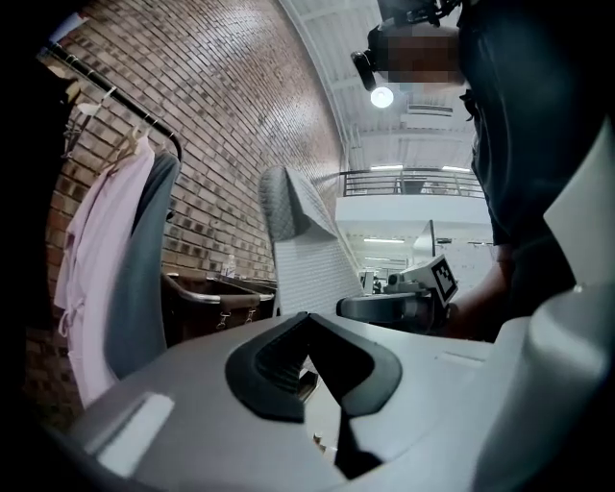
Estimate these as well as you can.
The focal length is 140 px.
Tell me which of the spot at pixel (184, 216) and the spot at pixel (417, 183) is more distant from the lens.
spot at pixel (417, 183)
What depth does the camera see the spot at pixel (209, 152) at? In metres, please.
0.66
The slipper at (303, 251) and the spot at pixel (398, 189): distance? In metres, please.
3.94
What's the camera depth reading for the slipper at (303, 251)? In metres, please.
0.18
